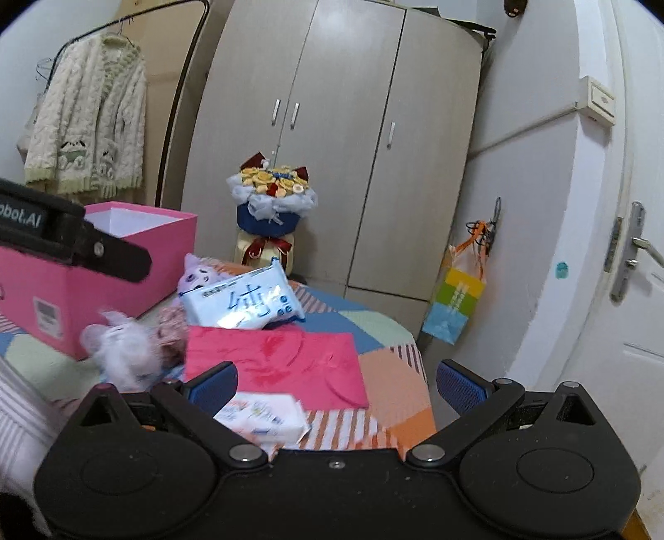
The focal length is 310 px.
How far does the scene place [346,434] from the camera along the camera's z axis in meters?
0.252

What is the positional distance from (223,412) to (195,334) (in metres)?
0.099

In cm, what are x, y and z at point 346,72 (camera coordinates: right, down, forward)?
(4.0, -81.4, 93.3)

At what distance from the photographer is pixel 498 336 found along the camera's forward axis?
65.9 cm

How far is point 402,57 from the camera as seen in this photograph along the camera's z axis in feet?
2.981

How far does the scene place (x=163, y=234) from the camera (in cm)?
36.1

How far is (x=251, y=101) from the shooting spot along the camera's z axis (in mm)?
961

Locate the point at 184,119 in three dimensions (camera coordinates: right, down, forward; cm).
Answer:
(-68.1, -78.4, 111.7)

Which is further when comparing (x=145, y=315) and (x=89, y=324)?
(x=145, y=315)

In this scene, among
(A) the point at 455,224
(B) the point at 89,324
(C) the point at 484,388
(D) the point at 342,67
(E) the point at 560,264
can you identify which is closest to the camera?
(C) the point at 484,388

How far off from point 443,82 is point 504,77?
0.249 meters

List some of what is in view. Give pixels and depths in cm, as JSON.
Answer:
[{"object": "patchwork bed", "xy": [385, 361], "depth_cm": 39.8}]

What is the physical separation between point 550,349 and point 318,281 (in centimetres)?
84.9

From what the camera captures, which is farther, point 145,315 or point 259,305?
point 145,315

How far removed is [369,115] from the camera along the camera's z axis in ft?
3.251

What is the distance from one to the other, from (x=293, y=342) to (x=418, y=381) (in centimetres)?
16.8

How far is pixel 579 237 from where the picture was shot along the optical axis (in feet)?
1.568

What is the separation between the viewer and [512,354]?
1.910 feet
